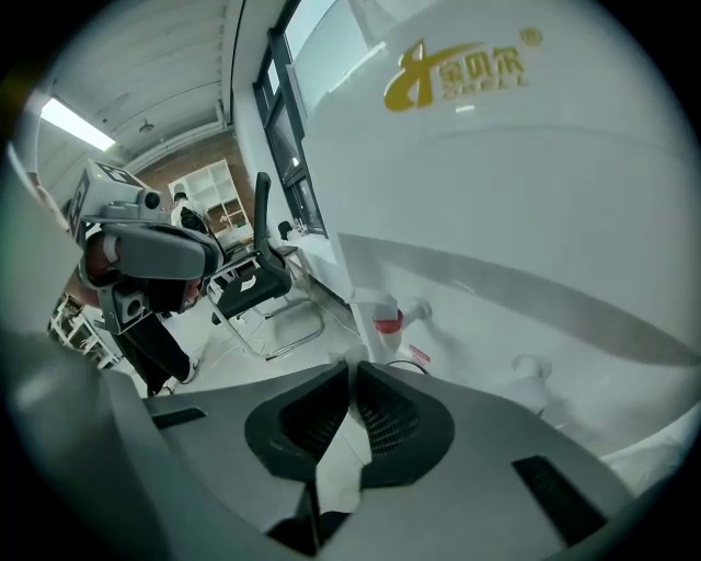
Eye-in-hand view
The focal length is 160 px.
Depth estimate for the spot at x=318, y=185, please. (in millimeters) Roughly is fine. Just the number.
146
The spot at x=260, y=376 to the spot at x=282, y=319, how far, in millimeters? Roughly is fine. Just the number.
507
If I drew a straight line from the spot at x=283, y=243 to the spot at x=225, y=182, how long would it be, in millimeters? Roughly is fine. Just the number.
1461
Which one is closer up, the spot at x=225, y=182 or the spot at x=260, y=376?
spot at x=260, y=376
Work out how far the spot at x=341, y=316 is from the camera's viewpoint. (in millimeters) Roughly is fine. Just the number.
1181
Tell me the distance from the viewpoint to the spot at x=282, y=319. (in millimeters) Roughly is fine. Just the number.
1298
I'd like the distance from the camera to the spot at x=283, y=243. (in millimeters) Roughly is fine. Just the number.
2276
